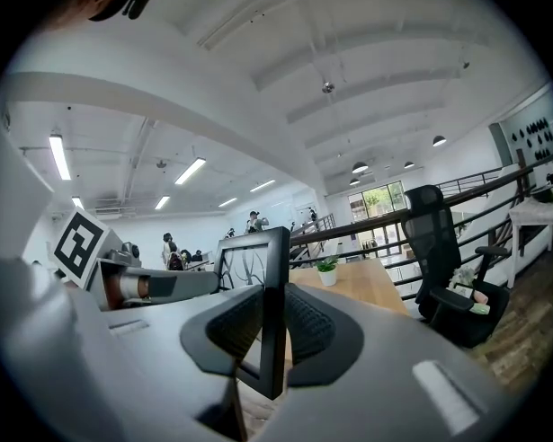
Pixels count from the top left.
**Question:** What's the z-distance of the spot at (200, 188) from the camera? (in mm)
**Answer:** 5381 mm

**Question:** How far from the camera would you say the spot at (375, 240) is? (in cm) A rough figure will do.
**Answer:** 683 cm

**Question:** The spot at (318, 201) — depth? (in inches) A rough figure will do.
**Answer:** 229 in

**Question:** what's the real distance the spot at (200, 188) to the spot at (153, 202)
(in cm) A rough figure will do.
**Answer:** 225 cm

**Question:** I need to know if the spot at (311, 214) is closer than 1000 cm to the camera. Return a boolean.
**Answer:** true

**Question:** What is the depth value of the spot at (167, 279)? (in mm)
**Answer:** 106 mm

